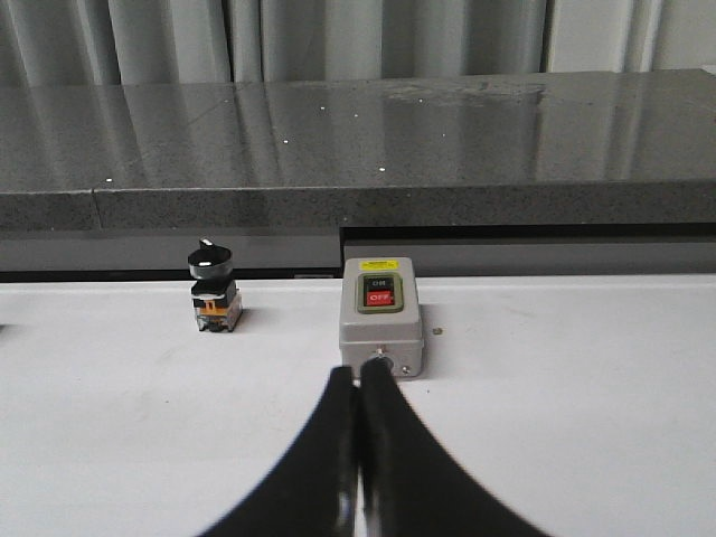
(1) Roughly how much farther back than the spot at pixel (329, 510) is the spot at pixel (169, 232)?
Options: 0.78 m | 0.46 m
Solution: 0.46 m
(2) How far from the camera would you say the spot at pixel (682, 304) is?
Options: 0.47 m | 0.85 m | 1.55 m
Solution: 0.47 m
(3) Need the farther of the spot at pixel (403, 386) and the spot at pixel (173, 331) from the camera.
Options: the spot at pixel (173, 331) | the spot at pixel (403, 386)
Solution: the spot at pixel (173, 331)
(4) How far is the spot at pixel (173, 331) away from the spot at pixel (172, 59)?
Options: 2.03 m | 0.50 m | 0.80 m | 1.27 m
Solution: 0.80 m
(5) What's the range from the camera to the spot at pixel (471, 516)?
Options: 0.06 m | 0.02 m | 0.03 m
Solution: 0.06 m
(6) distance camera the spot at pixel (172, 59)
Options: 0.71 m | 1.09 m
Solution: 1.09 m
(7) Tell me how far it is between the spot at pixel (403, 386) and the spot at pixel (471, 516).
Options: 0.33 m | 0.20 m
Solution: 0.33 m
